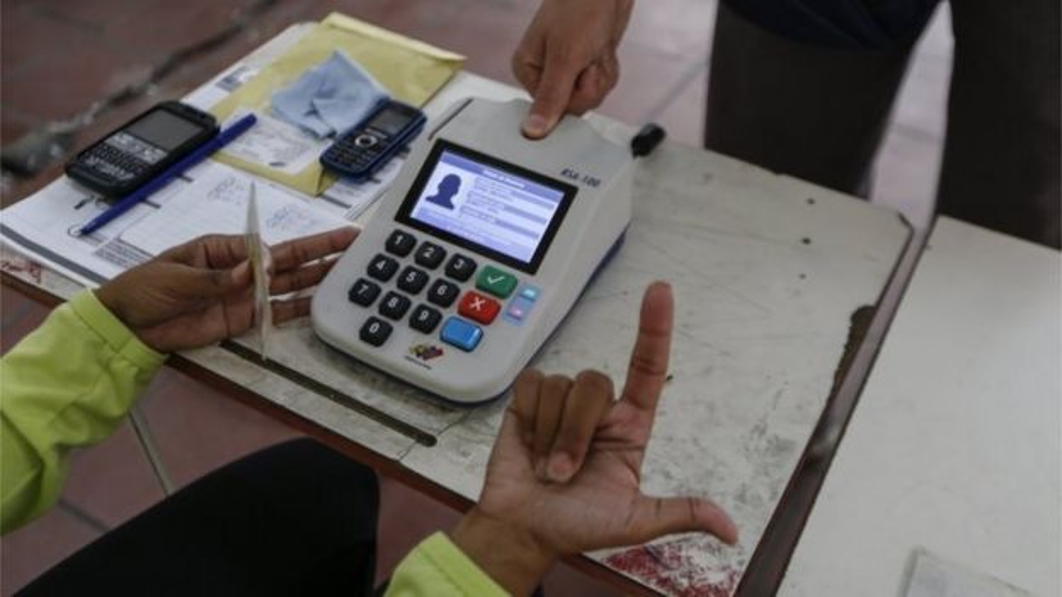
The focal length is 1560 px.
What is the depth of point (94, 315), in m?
0.898
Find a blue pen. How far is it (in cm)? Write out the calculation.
Location: (171, 174)
Edge pixels: (80, 233), (256, 118)
Size in the image = sqrt((256 - 80)^2 + (233 - 118)^2) = 210 px
Physical size ≈ 14.0 cm
Distance = focal length * physical size / size in the image = 1560 * 14.0 / 210 = 104.0 cm
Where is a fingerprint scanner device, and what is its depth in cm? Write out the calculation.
Location: (479, 252)
Edge pixels: (363, 361), (594, 133)
Size in the image = sqrt((594 - 363)^2 + (361 - 133)^2) = 325 px
Physical size ≈ 19.0 cm
Distance = focal length * physical size / size in the image = 1560 * 19.0 / 325 = 91.2 cm
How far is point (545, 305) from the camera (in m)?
0.894
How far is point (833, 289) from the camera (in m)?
0.954
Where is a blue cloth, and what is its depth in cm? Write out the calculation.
Location: (329, 97)
Edge pixels: (273, 111), (380, 85)
Size in the image = sqrt((380 - 273)^2 + (111 - 85)^2) = 110 px
Physical size ≈ 7.6 cm
Distance = focal length * physical size / size in the image = 1560 * 7.6 / 110 = 107.8 cm
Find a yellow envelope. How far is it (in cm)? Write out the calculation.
Location: (359, 46)
Edge pixels: (216, 157), (460, 55)
Size in the image = sqrt((460 - 216)^2 + (157 - 55)^2) = 264 px
Physical size ≈ 18.8 cm
Distance = focal length * physical size / size in the image = 1560 * 18.8 / 264 = 111.1 cm
